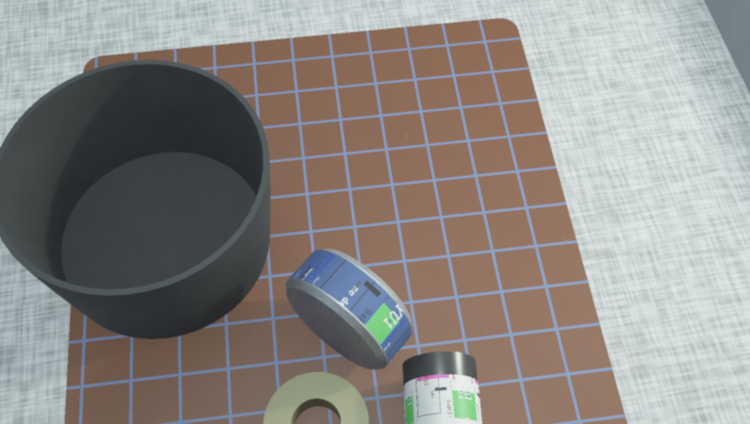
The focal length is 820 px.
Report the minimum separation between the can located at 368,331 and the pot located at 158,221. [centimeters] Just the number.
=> 2.8
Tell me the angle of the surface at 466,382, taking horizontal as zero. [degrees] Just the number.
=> 38
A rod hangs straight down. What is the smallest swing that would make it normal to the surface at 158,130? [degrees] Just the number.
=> 83
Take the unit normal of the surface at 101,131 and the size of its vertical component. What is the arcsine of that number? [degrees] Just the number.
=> 6
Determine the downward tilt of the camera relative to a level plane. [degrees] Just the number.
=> 61
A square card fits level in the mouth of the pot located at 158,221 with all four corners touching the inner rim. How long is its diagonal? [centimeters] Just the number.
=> 16.7
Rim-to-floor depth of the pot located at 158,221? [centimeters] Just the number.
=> 9.5
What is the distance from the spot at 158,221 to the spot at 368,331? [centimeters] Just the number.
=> 20.4
